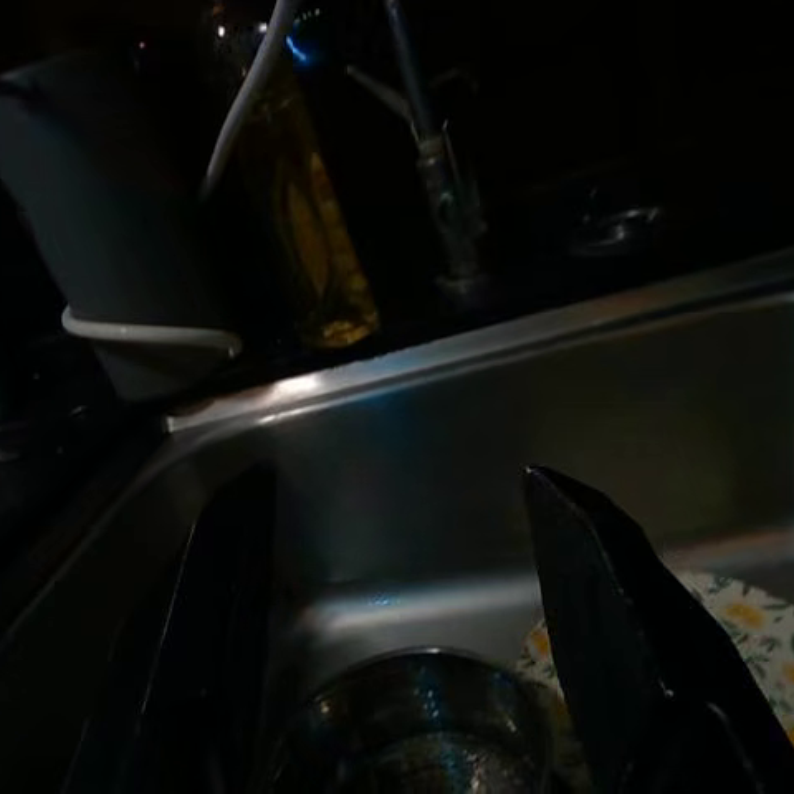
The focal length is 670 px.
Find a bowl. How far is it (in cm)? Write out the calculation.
Location: (419, 722)
Opposite edges: (286, 722), (546, 722)
Size in the image = 546 − 286 = 260 px
True size ≈ 14.5 cm
Distance from the camera = focal length × true size / size in the image = 670 × 14.5 / 260 = 37.4 cm
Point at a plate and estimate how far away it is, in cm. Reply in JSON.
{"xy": [791, 660], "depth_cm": 37.7}
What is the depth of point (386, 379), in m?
0.462
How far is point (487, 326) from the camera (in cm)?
45.4
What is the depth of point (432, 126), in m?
0.448
